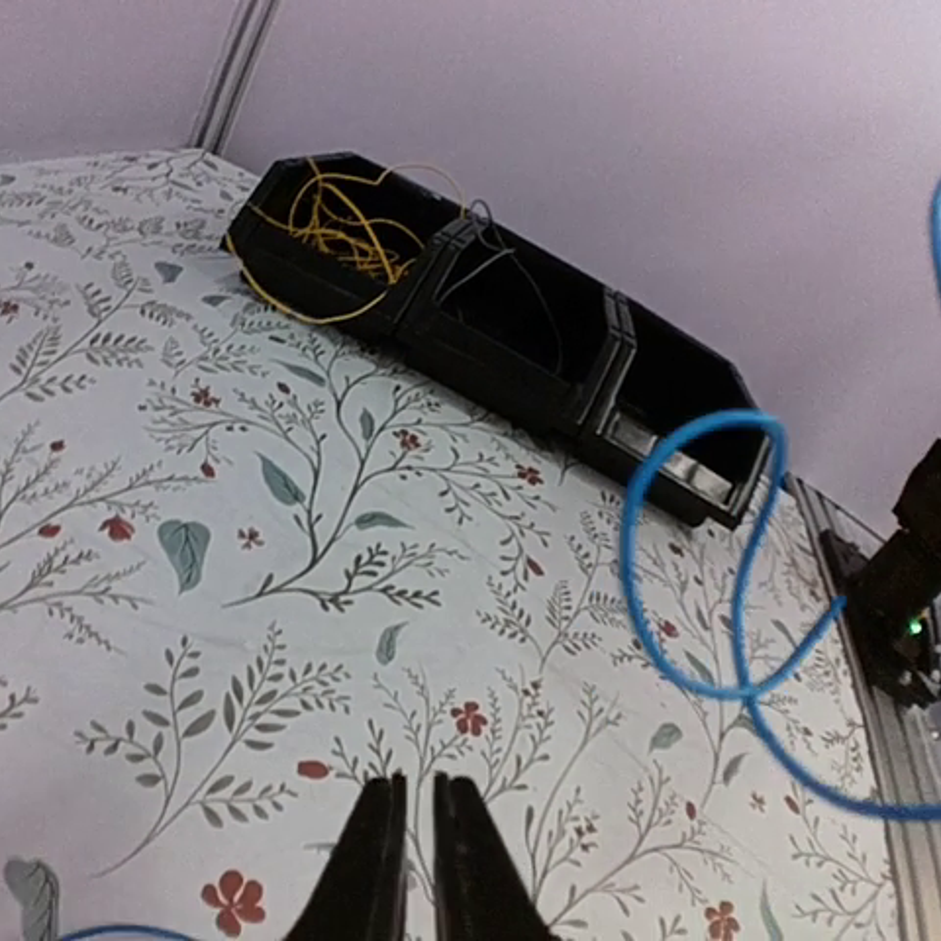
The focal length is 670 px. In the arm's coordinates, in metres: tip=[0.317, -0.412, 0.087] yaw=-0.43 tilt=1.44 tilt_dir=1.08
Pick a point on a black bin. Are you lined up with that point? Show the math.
Black bin: at (583, 402)
Where the gripper would land if it went straight down: (279, 927)
Error right in the image ≈ 0.124 m
Error up in the image ≈ 0.288 m
Image right, in the arm's axes = (cos(yaw), sin(yaw)) = (cos(-0.43), sin(-0.43)) = (0.909, -0.417)
Image up, in the arm's axes = (-sin(yaw), cos(yaw)) = (0.417, 0.909)
Move = error right × image right + error up × image up = 0.124 × (0.909, -0.417) + 0.288 × (0.417, 0.909) = (0.233, 0.210) m
New position = tip + move = (0.317, -0.412) + (0.233, 0.210) = (0.550, -0.202) m
Distance to move = √(0.233² + 0.210²) = 0.314 m
Lined up (within 0.02 m)? 0.314 ≥ 0.02, so no
